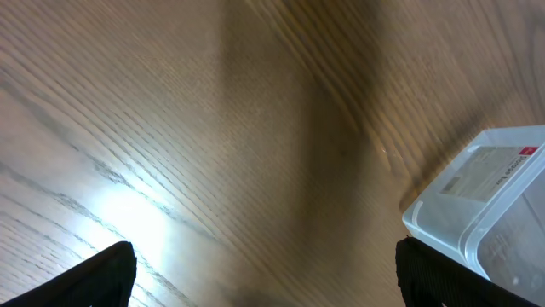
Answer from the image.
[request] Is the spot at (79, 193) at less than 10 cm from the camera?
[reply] nope
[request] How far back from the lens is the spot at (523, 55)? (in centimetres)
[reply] approx. 33.6 cm
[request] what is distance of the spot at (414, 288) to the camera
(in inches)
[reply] approx. 3.4 in
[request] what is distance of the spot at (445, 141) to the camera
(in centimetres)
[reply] approx. 33.1 cm
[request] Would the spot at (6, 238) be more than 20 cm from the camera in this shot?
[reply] yep
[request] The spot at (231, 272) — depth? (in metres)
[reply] approx. 0.293 m
